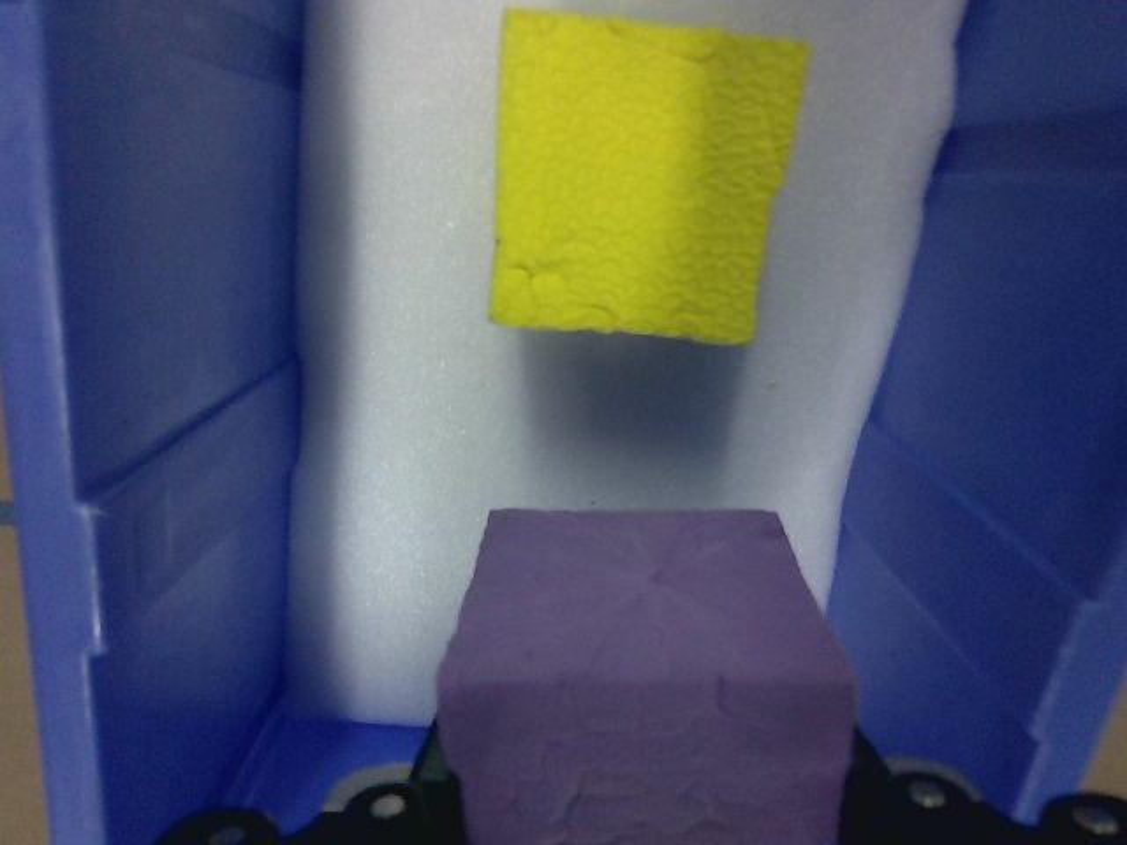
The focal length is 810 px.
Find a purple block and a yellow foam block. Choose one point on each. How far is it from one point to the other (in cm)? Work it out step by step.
Purple block: at (647, 682), depth ≈ 10.7 cm
Yellow foam block: at (643, 139), depth ≈ 16.1 cm
Difference across the image ≈ 9.0 cm
Depth difference = 16.1 − 10.7 = 5.4 cm
Total distance = √(difference across the image² + depth difference²) = √(9.0² + 5.4²) = 10.5 cm
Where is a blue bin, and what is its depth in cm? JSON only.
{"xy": [150, 113], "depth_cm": 14.6}
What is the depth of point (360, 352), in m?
0.239
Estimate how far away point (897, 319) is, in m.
0.236
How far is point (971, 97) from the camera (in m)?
0.209
